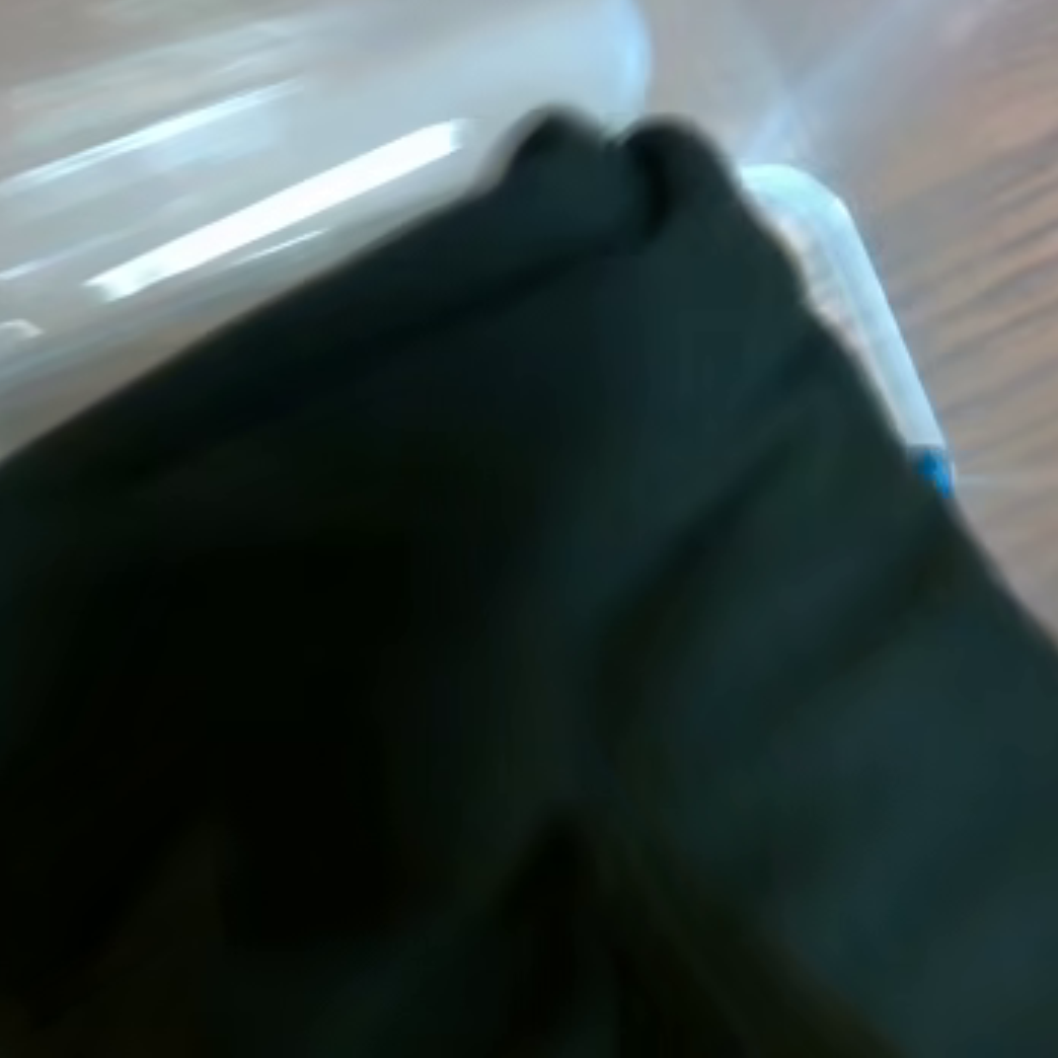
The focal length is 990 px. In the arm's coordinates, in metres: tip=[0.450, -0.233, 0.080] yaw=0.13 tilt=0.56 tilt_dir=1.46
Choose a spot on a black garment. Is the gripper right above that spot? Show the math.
Black garment: at (472, 643)
Where the gripper would land: (332, 740)
Gap right in the picture ≈ 0.027 m
Gap up in the picture ≈ 0.018 m
Picture right, in the arm's axes = (cos(yaw), sin(yaw)) = (cos(0.13), sin(0.13)) = (0.992, 0.130)
Picture up, in the arm's axes = (-sin(yaw), cos(yaw)) = (-0.130, 0.992)
Move = gap right * picture right + gap up * picture up = 0.027 * (0.992, 0.130) + 0.018 * (-0.130, 0.992) = (0.024, 0.021) m
Target = tip + move = (0.450, -0.233) + (0.024, 0.021) = (0.474, -0.212) m
Distance to move = sqrt(0.024^2 + 0.021^2) = 0.032 m
Lined up (within 0.02 m)? 0.032 >= 0.02, so no
